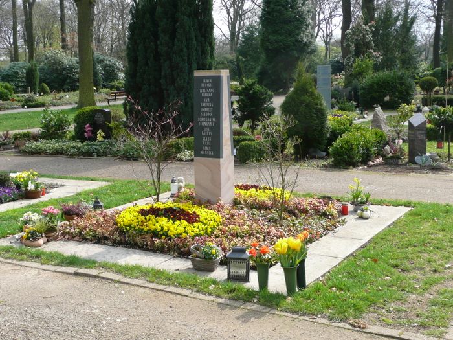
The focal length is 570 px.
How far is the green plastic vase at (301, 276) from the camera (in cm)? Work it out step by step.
Edges: (301, 260), (302, 289)
Physical size ≈ 32.9 cm
Apparent size = √((302 - 301)² + (289 - 260)²) = 29 px
Depth = focal length × physical size / apparent size = 570 × 32.9 / 29 = 646.7 cm
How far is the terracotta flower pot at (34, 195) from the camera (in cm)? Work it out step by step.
Edges: (24, 194), (42, 194)
Physical size ≈ 35.8 cm
Apparent size = 42 - 24 = 18 px
Depth = focal length × physical size / apparent size = 570 × 35.8 / 18 = 1133.7 cm
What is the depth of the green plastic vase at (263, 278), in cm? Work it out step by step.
Edges: (262, 262), (262, 291)
Physical size ≈ 31.8 cm
Apparent size = 291 - 262 = 29 px
Depth = focal length × physical size / apparent size = 570 × 31.8 / 29 = 625.0 cm
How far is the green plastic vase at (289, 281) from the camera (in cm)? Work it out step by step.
Edges: (289, 267), (291, 296)
Physical size ≈ 31.4 cm
Apparent size = √((291 - 289)² + (296 - 267)²) = 29 px
Depth = focal length × physical size / apparent size = 570 × 31.4 / 29 = 617.2 cm
